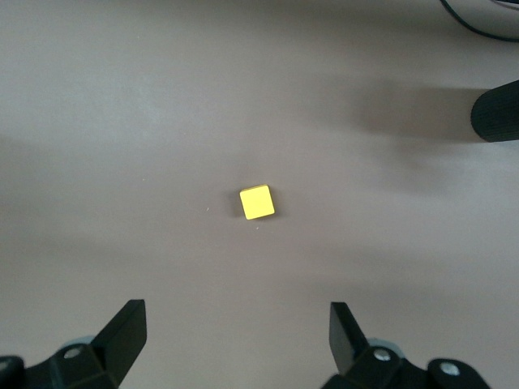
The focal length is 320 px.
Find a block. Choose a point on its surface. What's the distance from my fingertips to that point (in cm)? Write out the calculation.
Where the fingertips would meet: pixel (240, 309), depth ≈ 16.4 cm
Block: pixel (256, 200), depth ≈ 53.8 cm
Ahead = object depth − fingertip depth = 53.8 − 16.4 = 37.4 cm
Right of the fingertips ≈ 0.2 cm
Down from the fingertips ≈ -5.1 cm
Distance = √(ahead² + right² + down²) = √(37.4² + 0.2² + (-5.1)²) = 37.7 cm
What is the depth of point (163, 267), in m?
0.600
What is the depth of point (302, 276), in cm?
59.9
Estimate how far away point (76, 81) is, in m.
0.567
